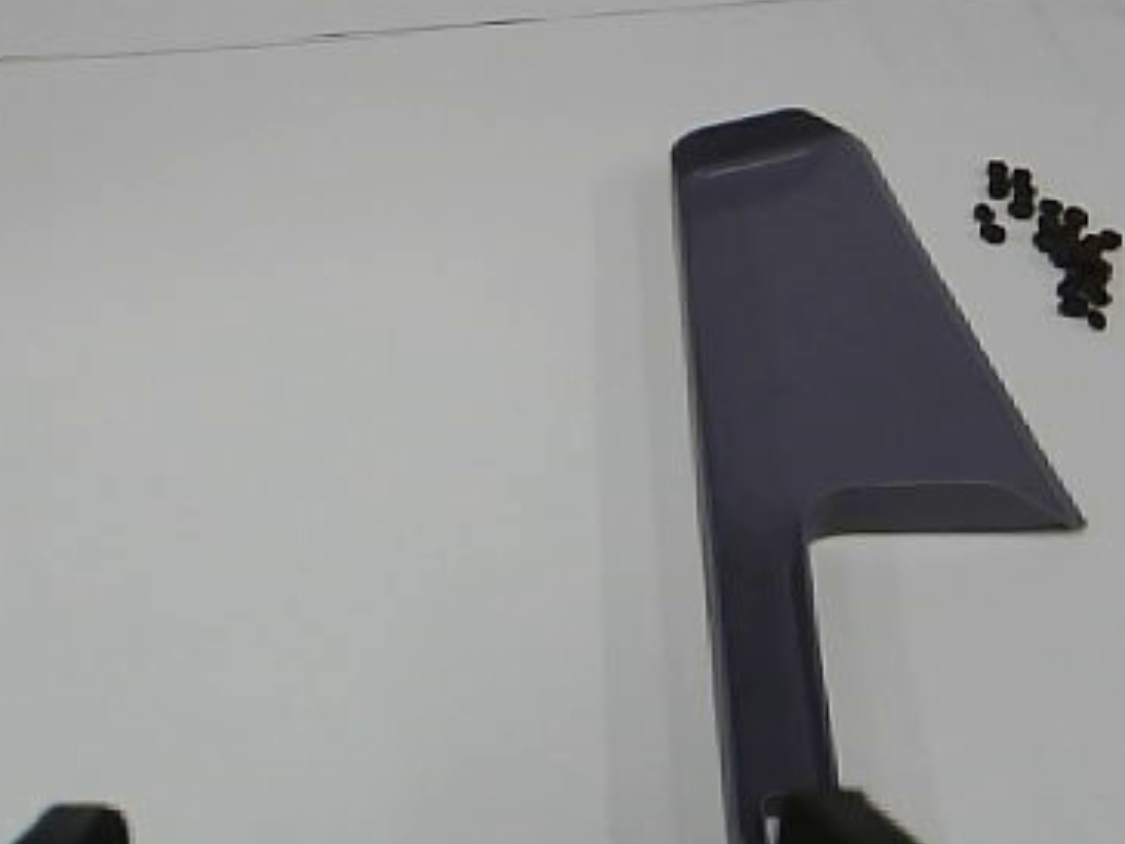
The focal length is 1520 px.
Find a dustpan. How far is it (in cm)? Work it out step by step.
Location: (824, 395)
Edges: (702, 522), (1064, 489)
Size in the image = √((1064 − 702)² + (522 − 489)²) = 364 px
Actual size ≈ 10.9 cm
Distance = focal length × actual size ÷ size in the image = 1520 × 10.9 ÷ 364 = 45.5 cm
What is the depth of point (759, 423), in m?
0.48
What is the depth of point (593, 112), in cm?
59.5
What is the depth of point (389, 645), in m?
0.43
